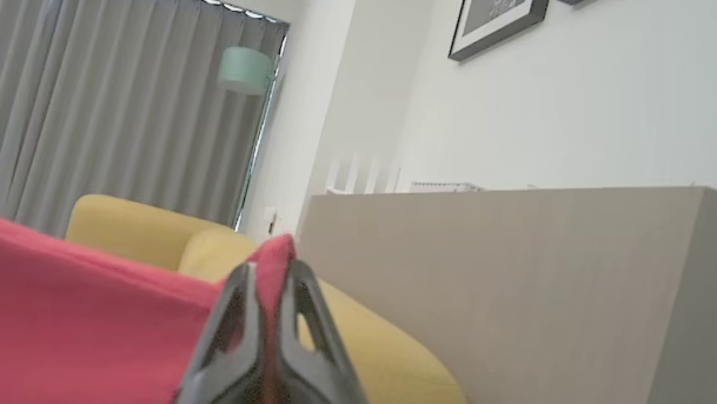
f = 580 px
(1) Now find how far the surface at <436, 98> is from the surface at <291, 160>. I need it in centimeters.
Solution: Estimated: 78.5 cm.
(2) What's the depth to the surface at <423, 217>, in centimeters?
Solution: 103.7 cm, roughly.
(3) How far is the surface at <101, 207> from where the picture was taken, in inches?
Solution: Looks like 111.7 in.
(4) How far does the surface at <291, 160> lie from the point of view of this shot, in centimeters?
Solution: 245.9 cm from the camera.
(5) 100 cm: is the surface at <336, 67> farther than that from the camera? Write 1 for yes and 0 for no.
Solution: 1
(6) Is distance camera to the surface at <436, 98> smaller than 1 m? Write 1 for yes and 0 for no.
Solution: 0
